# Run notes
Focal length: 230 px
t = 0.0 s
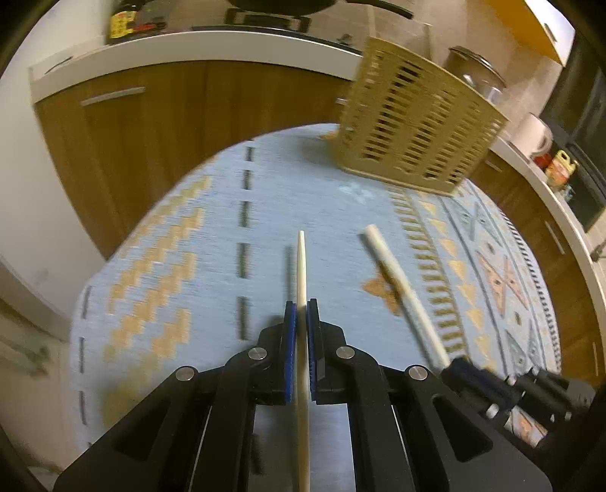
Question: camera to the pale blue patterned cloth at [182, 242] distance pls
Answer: About 0.147 m.

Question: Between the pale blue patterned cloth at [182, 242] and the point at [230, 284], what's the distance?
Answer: About 0.048 m.

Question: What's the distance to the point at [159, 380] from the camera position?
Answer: About 0.096 m.

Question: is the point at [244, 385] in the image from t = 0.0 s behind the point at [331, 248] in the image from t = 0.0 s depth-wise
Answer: No.

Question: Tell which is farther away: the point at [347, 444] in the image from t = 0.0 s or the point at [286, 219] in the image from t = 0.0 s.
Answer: The point at [286, 219] in the image from t = 0.0 s.

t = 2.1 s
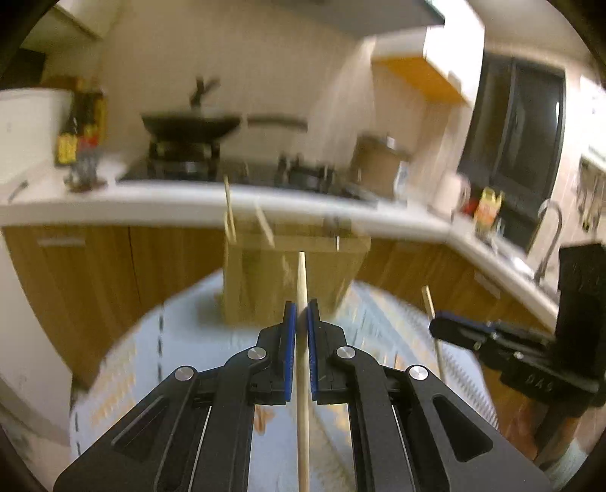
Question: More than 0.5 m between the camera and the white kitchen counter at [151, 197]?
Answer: No.

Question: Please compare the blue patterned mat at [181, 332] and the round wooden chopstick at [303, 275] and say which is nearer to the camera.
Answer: The round wooden chopstick.

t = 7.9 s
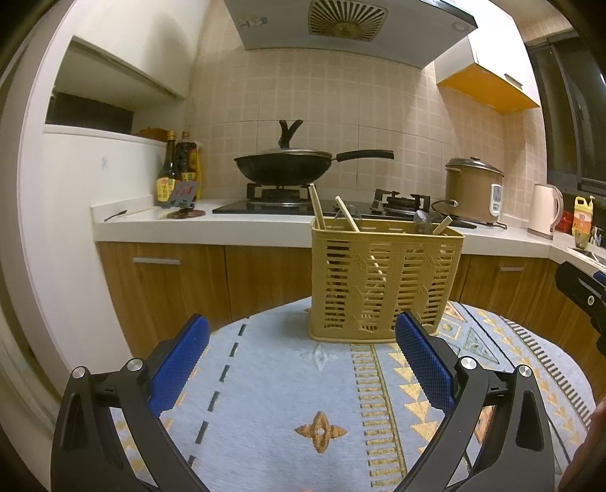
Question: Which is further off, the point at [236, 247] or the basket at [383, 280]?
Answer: The point at [236, 247].

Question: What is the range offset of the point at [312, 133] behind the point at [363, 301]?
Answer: About 0.665 m.

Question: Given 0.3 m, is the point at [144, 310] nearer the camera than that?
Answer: No.

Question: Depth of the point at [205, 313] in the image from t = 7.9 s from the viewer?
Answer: About 0.512 m.

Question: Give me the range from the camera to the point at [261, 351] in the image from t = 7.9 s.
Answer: About 0.263 m.

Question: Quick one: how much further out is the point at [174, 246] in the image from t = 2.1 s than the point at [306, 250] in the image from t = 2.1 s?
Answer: About 0.158 m.

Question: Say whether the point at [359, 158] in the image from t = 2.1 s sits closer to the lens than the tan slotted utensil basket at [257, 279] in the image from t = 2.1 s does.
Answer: No.

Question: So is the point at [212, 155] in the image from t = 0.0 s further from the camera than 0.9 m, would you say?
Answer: No.

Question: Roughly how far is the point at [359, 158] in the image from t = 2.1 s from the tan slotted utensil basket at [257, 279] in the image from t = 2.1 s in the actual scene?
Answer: About 0.807 m.

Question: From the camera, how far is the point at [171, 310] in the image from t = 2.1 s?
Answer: About 0.297 m.

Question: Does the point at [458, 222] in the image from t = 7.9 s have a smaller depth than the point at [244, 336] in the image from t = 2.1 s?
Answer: No.

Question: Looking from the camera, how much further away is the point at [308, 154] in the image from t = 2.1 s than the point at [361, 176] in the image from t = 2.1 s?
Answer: About 0.139 m.

